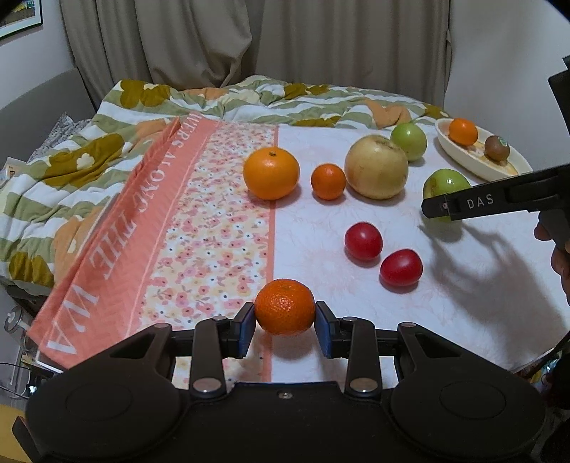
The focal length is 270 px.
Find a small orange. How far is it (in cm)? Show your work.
Position in the image: (328, 181)
Edge pixels: (328, 163), (328, 201)
Size in the image = 201 - 163 = 38 px
Physical size ≈ 3.9 cm
Depth = focal length × physical size / size in the image = 270 × 3.9 / 38 = 27.7 cm
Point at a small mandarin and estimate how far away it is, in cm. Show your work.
Position in the image: (285, 307)
Edge pixels: (254, 309), (315, 305)
Size in the image = √((315 - 254)² + (309 - 305)²) = 61 px
Physical size ≈ 3.2 cm
Depth = focal length × physical size / size in the image = 270 × 3.2 / 61 = 14.2 cm
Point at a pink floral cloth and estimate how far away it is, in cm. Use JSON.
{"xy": [200, 249], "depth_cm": 23.3}
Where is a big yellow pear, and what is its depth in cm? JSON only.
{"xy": [376, 167], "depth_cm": 24.3}
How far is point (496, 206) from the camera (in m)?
0.120
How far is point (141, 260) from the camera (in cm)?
22.5
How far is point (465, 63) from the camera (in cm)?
86.2
